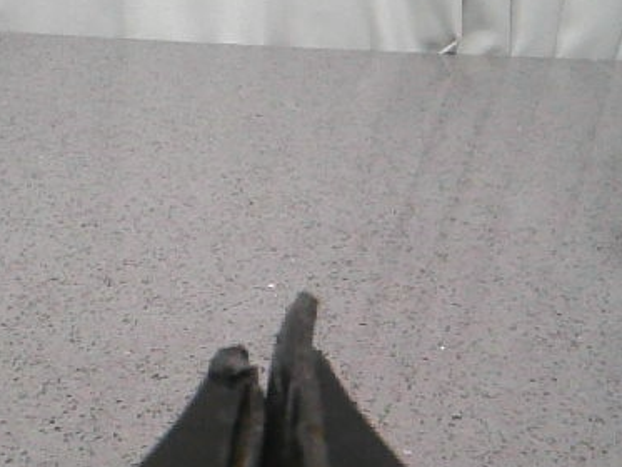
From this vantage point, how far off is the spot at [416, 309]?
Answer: approximately 44.5 centimeters
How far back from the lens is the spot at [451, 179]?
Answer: approximately 59.4 centimeters
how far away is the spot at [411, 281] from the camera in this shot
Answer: approximately 46.9 centimeters
